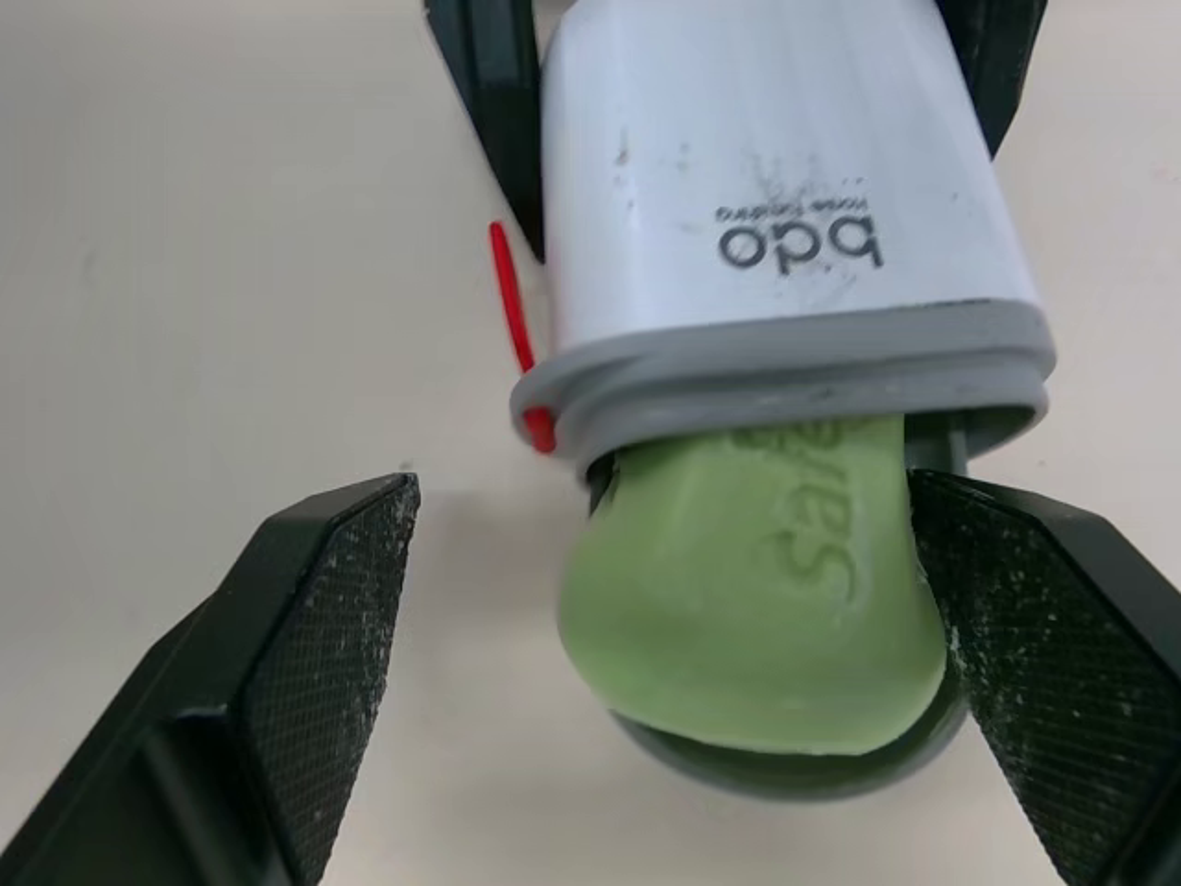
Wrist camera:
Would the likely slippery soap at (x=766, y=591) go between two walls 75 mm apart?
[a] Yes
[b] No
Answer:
[a]
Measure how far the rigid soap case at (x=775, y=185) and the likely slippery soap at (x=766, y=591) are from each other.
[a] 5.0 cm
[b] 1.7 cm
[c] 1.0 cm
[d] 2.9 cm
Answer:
[a]
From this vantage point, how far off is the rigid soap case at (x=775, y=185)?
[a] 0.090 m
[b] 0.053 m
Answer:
[a]
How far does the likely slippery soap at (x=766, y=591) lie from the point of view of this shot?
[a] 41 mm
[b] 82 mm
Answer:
[b]
